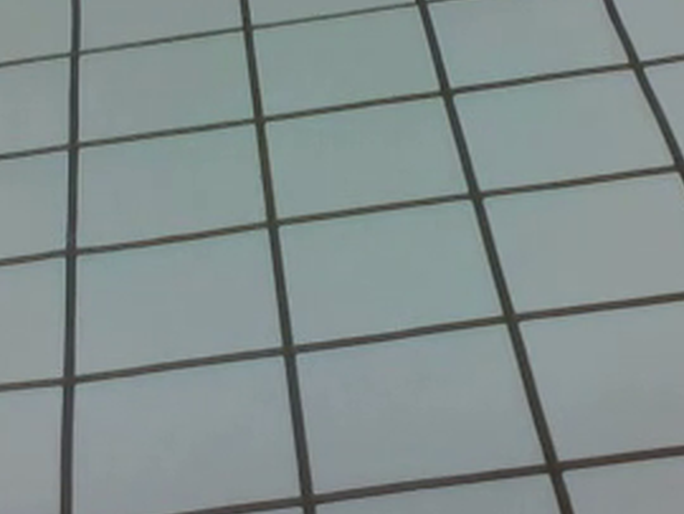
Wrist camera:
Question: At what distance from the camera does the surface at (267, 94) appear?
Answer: 35.4 centimetres

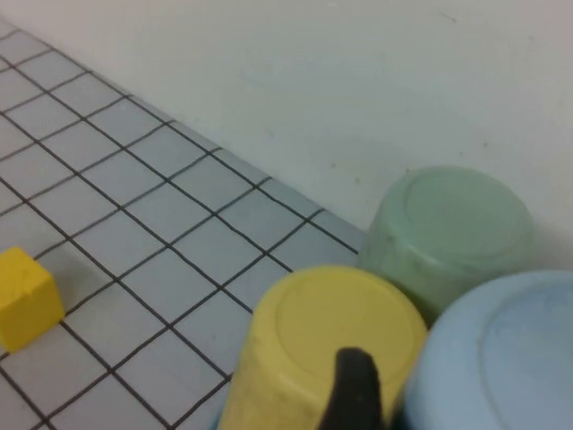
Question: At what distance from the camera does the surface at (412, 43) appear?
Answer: 29.6 centimetres

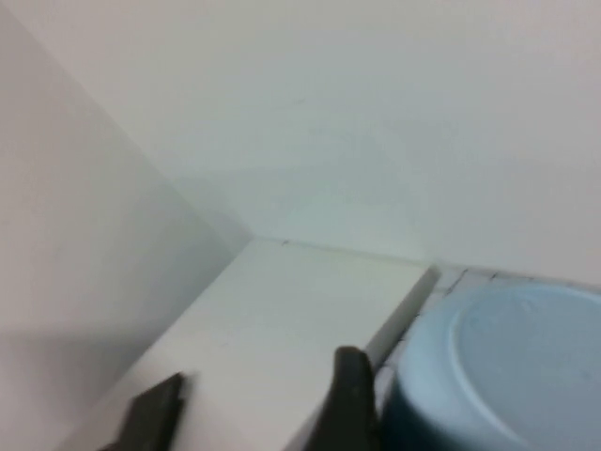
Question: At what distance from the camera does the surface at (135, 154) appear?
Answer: 118.6 centimetres

